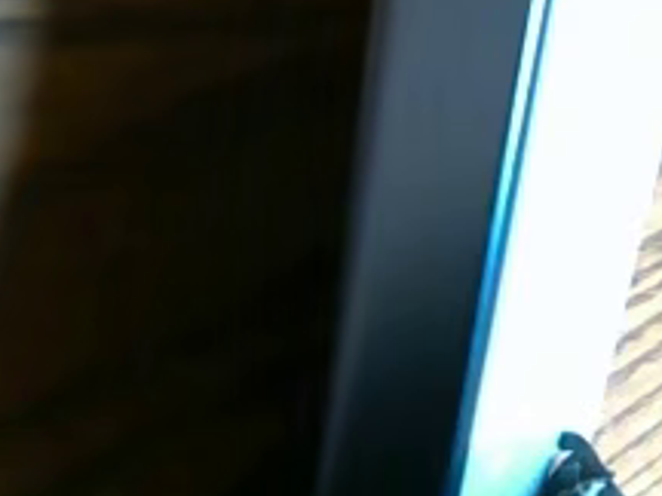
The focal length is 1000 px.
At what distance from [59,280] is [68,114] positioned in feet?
0.042

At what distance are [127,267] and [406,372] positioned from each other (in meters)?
0.028

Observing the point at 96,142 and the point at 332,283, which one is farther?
the point at 332,283

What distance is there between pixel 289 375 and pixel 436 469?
0.118ft

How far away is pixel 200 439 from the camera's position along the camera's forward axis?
93 millimetres

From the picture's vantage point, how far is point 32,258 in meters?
0.074

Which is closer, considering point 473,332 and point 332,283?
point 473,332

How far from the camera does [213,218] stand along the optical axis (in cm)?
8.3

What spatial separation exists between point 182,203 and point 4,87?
1.8 centimetres

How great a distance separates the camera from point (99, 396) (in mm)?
83

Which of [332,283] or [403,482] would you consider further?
[332,283]

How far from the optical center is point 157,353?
8.5cm

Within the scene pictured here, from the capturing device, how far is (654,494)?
17.2 cm

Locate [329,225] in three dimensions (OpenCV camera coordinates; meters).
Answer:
(0.000, -0.002, 0.093)

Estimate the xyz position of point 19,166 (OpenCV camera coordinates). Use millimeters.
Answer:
(-21, -6, 70)

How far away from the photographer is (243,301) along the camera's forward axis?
8.9cm

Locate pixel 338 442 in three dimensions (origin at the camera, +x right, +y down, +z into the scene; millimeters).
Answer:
(1, 12, 64)

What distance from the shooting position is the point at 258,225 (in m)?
0.087

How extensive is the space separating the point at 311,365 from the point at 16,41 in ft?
0.149

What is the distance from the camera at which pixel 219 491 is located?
97 millimetres
